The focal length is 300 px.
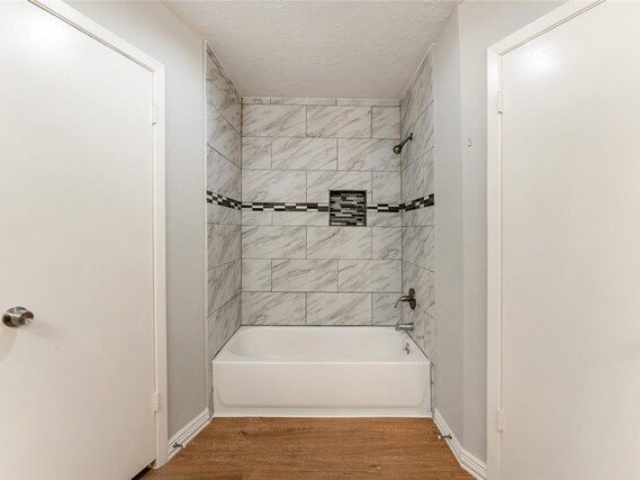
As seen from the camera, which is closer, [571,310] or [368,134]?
[571,310]

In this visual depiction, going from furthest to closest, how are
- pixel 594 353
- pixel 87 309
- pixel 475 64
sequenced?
pixel 475 64
pixel 87 309
pixel 594 353

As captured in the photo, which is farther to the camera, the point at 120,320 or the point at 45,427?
the point at 120,320

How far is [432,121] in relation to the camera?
6.25 feet

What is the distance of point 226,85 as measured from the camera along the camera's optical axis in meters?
2.35

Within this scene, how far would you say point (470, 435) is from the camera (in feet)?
5.00

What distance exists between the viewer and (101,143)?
129 centimetres

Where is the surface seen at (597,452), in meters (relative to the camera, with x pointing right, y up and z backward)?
(0.97, -0.74, -1.03)

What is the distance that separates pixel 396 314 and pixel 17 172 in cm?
262

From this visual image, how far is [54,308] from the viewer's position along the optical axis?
44.8 inches

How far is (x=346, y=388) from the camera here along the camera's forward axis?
199 centimetres

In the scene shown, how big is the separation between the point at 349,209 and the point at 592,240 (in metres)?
1.90

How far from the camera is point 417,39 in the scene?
1.89 meters

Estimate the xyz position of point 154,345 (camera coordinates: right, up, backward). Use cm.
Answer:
(-84, -54, -155)

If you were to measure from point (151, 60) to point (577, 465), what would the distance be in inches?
99.5

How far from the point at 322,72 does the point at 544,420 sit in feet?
8.10

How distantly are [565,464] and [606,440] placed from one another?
223mm

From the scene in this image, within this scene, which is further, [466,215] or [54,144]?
[466,215]

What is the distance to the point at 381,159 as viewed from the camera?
2.77 metres

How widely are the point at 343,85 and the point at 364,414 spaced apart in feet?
8.23

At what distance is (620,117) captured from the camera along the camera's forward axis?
3.19 ft

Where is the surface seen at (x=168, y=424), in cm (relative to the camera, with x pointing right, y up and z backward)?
(-82, -99, -163)

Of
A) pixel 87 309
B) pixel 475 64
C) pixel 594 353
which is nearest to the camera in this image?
pixel 594 353
